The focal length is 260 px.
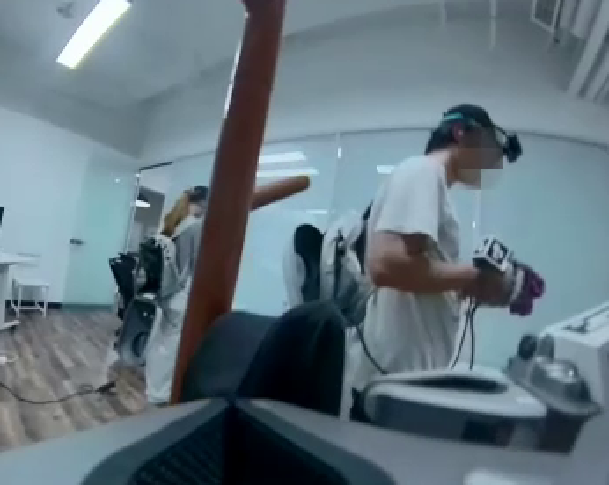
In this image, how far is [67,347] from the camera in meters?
1.874

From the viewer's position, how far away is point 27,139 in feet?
7.348

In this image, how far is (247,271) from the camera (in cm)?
266.4

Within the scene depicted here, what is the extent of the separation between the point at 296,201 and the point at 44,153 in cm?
350.7

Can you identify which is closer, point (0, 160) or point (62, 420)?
point (62, 420)

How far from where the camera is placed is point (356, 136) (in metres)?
2.557

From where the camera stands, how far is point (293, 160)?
2.754 m

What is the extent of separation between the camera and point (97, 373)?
1.664 m

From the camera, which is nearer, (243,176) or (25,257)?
(243,176)

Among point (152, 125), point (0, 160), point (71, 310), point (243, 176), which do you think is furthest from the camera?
point (152, 125)

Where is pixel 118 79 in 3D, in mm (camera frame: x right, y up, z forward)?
(-2545, 2557, 3036)

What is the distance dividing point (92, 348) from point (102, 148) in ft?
10.155

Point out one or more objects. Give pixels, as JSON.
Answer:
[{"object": "clothing", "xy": [266, 355]}]

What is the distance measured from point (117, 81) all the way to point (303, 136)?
3.016m

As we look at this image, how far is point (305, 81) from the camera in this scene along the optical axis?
9.334 feet

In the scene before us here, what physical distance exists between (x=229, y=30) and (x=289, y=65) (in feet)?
2.591

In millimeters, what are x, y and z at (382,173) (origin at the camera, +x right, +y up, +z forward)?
(694, 606, 2398)

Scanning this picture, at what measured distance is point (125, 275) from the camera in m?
2.345
